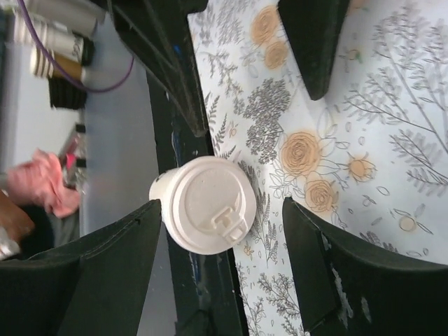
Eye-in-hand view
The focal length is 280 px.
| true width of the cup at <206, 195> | 8.6 cm |
